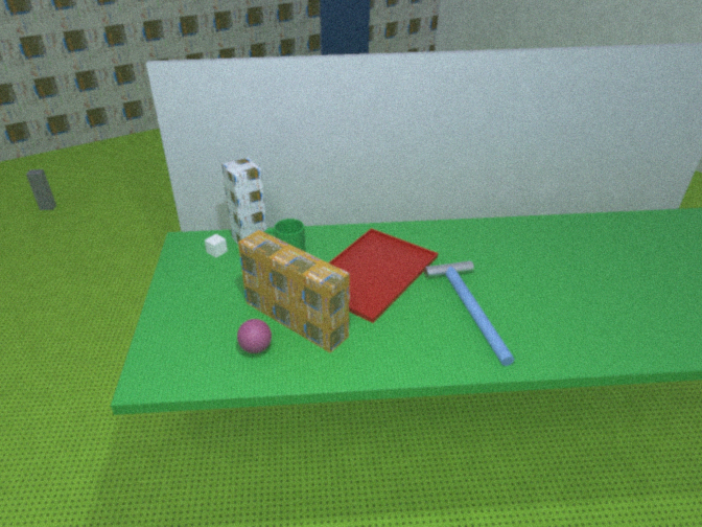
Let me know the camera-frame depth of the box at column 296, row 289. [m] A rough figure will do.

1.0 meters

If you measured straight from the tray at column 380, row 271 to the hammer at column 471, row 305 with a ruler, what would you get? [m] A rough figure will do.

0.2 meters

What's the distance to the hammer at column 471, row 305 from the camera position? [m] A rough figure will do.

1.1 meters

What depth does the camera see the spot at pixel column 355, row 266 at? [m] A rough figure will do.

1.3 meters

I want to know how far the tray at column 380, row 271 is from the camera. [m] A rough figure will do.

1.2 meters

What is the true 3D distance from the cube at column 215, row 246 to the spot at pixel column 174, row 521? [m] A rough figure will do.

0.8 meters

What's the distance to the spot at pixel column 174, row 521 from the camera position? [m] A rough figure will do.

1.4 meters

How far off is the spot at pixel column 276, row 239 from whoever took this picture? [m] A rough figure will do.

1.1 meters

